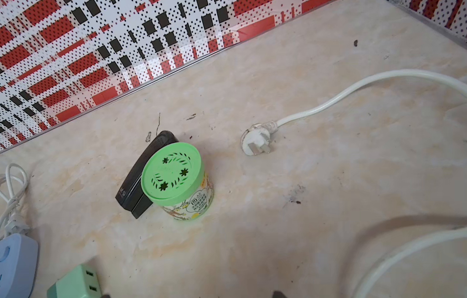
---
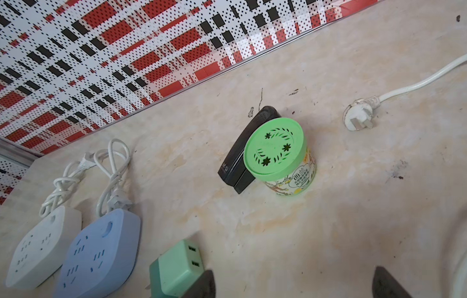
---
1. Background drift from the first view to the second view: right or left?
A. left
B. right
B. right
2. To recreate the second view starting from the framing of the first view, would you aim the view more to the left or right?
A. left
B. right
A. left
